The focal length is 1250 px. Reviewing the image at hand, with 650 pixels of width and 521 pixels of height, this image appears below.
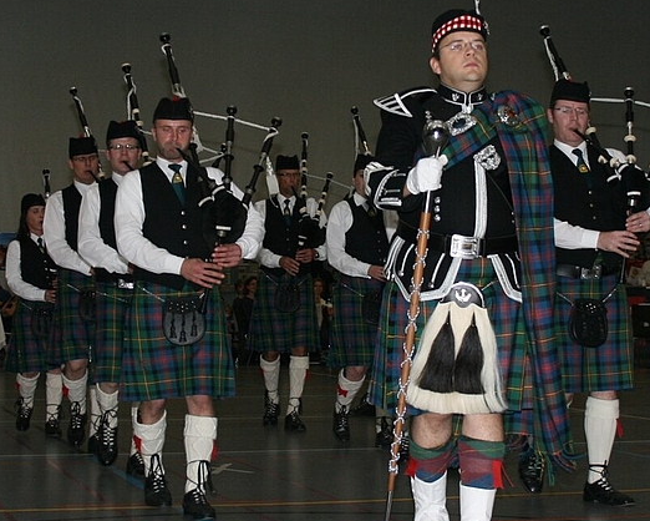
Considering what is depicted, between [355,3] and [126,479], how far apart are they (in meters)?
12.9

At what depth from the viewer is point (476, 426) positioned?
3509 millimetres

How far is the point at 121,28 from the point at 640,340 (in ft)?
25.2

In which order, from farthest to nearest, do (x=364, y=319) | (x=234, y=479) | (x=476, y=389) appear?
(x=364, y=319) → (x=234, y=479) → (x=476, y=389)

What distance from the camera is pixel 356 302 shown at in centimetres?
709

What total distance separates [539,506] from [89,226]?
8.05 ft

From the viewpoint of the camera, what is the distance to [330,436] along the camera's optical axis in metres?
7.03

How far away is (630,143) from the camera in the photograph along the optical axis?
5027 mm

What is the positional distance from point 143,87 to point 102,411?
11031mm

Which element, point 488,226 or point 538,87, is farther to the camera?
point 538,87

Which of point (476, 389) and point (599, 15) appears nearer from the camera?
point (476, 389)

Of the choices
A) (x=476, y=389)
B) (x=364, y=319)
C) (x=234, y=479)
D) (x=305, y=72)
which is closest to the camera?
(x=476, y=389)

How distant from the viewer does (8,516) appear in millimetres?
4289

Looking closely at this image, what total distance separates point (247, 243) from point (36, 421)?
149 inches

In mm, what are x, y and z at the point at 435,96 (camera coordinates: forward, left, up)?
(3737, -329, 488)

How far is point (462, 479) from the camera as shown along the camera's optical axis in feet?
11.4

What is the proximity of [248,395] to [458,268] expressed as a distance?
668 centimetres

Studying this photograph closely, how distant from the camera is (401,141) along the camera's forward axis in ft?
12.1

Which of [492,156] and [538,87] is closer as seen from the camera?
[492,156]

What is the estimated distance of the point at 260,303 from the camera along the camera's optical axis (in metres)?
7.88

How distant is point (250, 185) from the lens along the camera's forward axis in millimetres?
4762

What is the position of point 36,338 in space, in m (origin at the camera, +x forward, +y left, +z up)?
(7.38, 1.69, -0.46)

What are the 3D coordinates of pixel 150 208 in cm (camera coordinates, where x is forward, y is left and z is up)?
(448, 62, 18)
